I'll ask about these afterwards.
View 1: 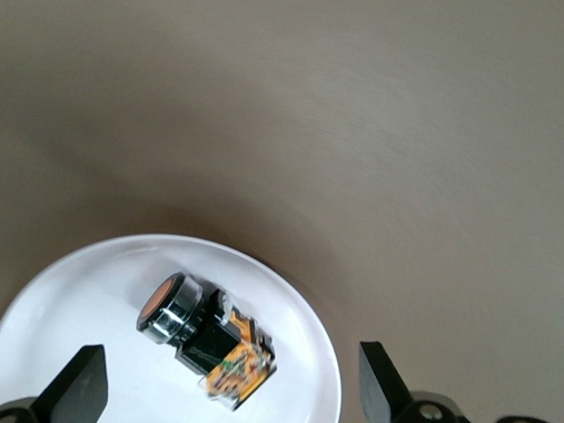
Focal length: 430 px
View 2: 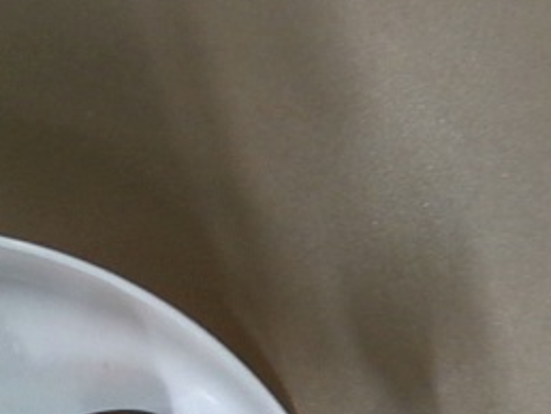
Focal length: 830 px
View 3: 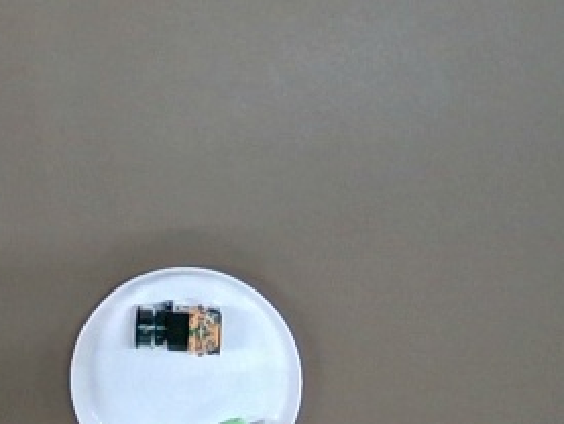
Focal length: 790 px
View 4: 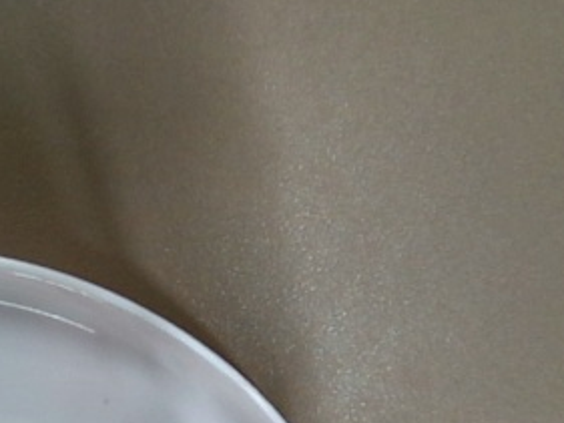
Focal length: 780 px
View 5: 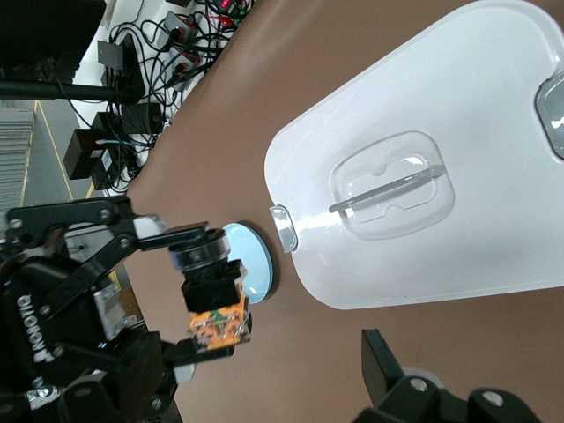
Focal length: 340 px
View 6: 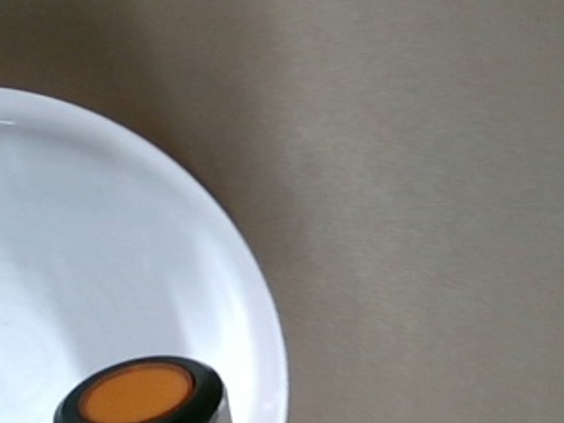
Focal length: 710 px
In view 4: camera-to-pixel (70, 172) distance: 15.6 centimetres.
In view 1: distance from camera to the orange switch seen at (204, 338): 20.5 centimetres.
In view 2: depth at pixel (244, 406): 17.9 centimetres.
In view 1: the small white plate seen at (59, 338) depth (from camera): 22.9 centimetres.
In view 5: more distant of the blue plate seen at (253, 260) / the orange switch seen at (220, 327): The blue plate.
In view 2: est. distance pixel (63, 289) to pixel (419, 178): 8.1 centimetres.
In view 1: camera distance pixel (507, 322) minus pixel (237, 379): 3.8 centimetres.
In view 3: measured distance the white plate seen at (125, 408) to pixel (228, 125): 24.4 centimetres.
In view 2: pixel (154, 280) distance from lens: 18.7 centimetres.
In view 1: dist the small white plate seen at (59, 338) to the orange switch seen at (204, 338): 8.8 centimetres.
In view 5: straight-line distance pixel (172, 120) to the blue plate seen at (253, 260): 42.9 centimetres.
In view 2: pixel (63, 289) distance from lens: 17.8 centimetres.
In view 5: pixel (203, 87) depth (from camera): 76.4 centimetres.
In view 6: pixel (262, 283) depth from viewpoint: 21.1 centimetres.
